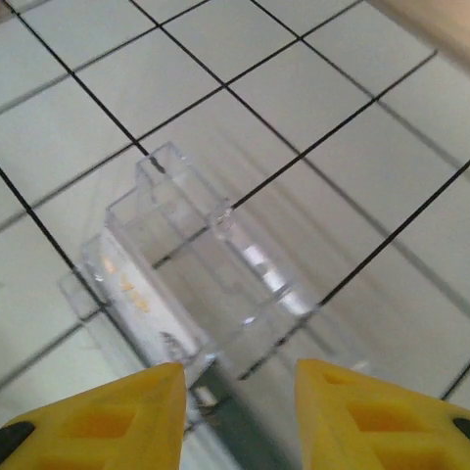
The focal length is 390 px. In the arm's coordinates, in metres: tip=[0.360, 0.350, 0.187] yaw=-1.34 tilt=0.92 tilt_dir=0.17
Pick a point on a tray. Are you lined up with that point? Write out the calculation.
Tray: pixel (197, 269)
Spot straight below the gripper: (220, 405)
Gap right in the picture ≈ -0.015 m
Gap up in the picture ≈ 0.095 m
Picture right, in the arm's axes = (cos(yaw), sin(yaw)) = (cos(-1.34), sin(-1.34)) = (0.229, -0.973)
Picture up, in the arm's axes = (-sin(yaw), cos(yaw)) = (0.973, 0.229)
Move = gap right × picture right + gap up × picture up = -0.015 × (0.229, -0.973) + 0.095 × (0.973, 0.229) = (0.089, 0.036) m
Goal = tip + move = (0.360, 0.350) + (0.089, 0.036) = (0.449, 0.386) m
Distance to move = √(0.089² + 0.036²) = 0.096 m
Lined up (within 0.02 m)? 0.096 ≥ 0.02, so no
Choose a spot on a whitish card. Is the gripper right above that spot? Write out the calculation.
Whitish card: pixel (139, 294)
Spot straight below the gripper: (220, 405)
Gap right in the picture ≈ -0.045 m
Gap up in the picture ≈ 0.058 m
Picture right, in the arm's axes = (cos(yaw), sin(yaw)) = (cos(-1.34), sin(-1.34)) = (0.229, -0.973)
Picture up, in the arm's axes = (-sin(yaw), cos(yaw)) = (0.973, 0.229)
Move = gap right × picture right + gap up × picture up = -0.045 × (0.229, -0.973) + 0.058 × (0.973, 0.229) = (0.046, 0.057) m
Goal = tip + move = (0.360, 0.350) + (0.046, 0.057) = (0.406, 0.407) m
Distance to move = √(0.046² + 0.057²) = 0.073 m
Lined up (within 0.02 m)? 0.073 ≥ 0.02, so no
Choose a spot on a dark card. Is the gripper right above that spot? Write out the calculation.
Dark card: pixel (245, 436)
Spot straight below the gripper: (220, 405)
Gap right in the picture ≈ 0.012 m
Gap up in the picture ≈ -0.014 m
Picture right, in the arm's axes = (cos(yaw), sin(yaw)) = (cos(-1.34), sin(-1.34)) = (0.229, -0.973)
Picture up, in the arm's axes = (-sin(yaw), cos(yaw)) = (0.973, 0.229)
Move = gap right × picture right + gap up × picture up = 0.012 × (0.229, -0.973) + (-0.014) × (0.973, 0.229) = (-0.011, -0.015) m
Goal = tip + move = (0.360, 0.350) + (-0.011, -0.015) = (0.349, 0.335) m
Distance to move = √((-0.011)² + (-0.015)²) = 0.019 m
Lined up (within 0.02 m)? 0.019 < 0.02, so yes
